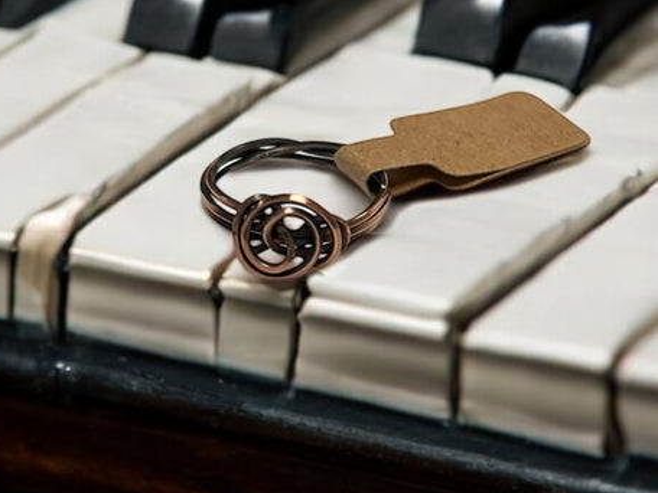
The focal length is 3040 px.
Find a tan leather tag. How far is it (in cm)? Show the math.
Position in the image: (462, 146)
Edge pixels: (338, 166), (583, 131)
Size in pixels = √((583 - 338)² + (166 - 131)²) = 247 px
True size ≈ 3.2 cm
Distance = focal length · true size / size in pixels = 3040 · 3.2 / 247 = 39.4 cm
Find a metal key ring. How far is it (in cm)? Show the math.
Position in the image: (284, 215)
Edge pixels: (201, 183), (362, 235)
Size in pixels = √((362 - 201)² + (235 - 183)²) = 169 px
True size ≈ 2.1 cm
Distance = focal length · true size / size in pixels = 3040 · 2.1 / 169 = 37.8 cm
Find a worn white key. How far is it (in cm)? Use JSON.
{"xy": [211, 251], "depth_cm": 37.4}
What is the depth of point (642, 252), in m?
0.373
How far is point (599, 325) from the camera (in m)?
0.357
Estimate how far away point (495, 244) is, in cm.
37.3
